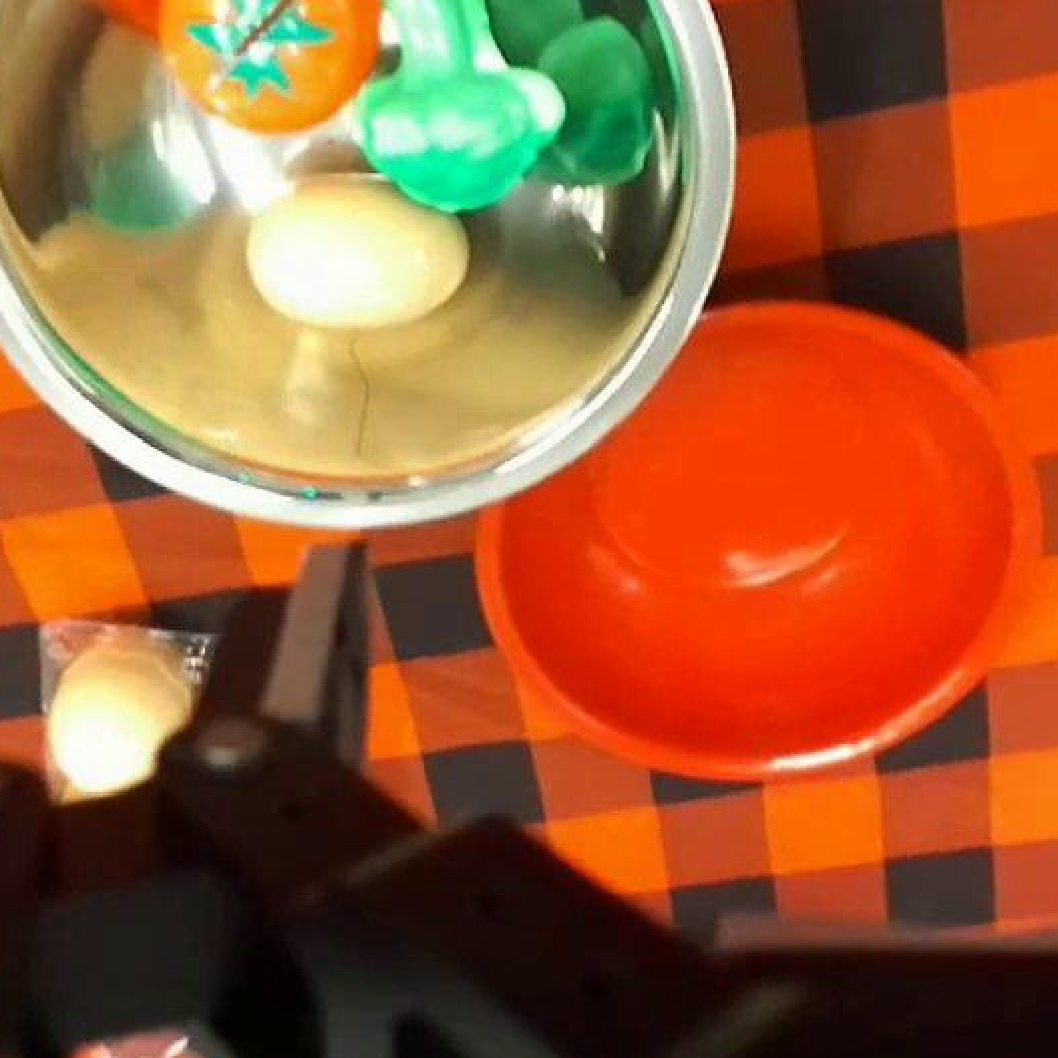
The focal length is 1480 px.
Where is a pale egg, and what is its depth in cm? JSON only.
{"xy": [357, 256], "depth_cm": 41.6}
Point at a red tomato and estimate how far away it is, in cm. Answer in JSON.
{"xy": [270, 25], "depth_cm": 37.0}
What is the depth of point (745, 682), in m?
0.49
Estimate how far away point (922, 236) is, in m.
0.44
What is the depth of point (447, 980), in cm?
8.7
